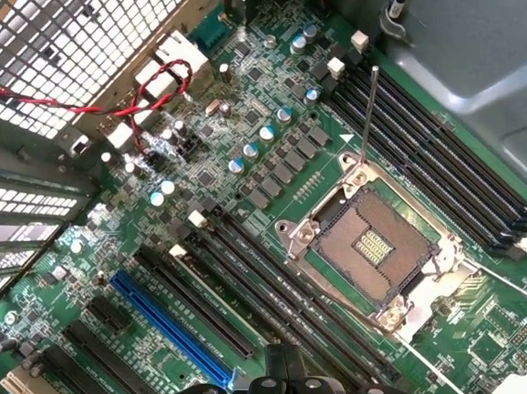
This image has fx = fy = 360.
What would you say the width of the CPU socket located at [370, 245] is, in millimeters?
~88mm
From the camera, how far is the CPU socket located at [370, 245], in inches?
~8.5in
